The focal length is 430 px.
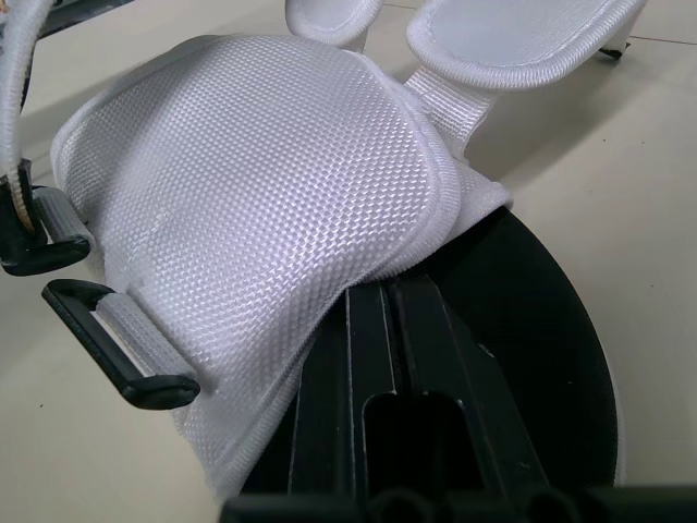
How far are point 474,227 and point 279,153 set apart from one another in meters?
0.054

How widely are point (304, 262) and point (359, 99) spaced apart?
44 mm

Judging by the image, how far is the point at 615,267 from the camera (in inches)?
4.81

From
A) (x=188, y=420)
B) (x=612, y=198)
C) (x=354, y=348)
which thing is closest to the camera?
(x=354, y=348)

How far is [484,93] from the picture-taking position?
10.7 centimetres

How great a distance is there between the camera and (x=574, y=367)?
0.086 meters

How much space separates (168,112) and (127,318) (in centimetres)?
5.3

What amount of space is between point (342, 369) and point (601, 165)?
139 mm

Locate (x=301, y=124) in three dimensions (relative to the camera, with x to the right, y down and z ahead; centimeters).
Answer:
(-1.1, -3.1, 9.6)

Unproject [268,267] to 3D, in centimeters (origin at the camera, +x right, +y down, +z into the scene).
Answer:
(-1.6, 0.1, 8.2)

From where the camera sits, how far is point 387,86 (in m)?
0.103

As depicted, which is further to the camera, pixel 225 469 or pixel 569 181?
pixel 569 181

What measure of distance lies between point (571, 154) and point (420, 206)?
0.357 feet

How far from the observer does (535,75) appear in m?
0.099

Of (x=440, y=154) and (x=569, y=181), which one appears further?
(x=569, y=181)

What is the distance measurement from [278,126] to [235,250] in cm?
3.1

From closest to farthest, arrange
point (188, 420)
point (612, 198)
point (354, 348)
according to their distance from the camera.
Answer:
point (354, 348), point (188, 420), point (612, 198)

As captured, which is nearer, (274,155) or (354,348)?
(354,348)

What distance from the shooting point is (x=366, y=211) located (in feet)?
0.267

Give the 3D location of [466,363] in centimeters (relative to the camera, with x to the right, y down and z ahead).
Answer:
(1.7, 1.5, 6.3)

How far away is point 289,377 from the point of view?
0.080 meters

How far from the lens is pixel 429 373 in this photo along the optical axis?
0.198 feet

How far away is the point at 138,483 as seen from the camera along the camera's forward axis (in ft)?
0.359
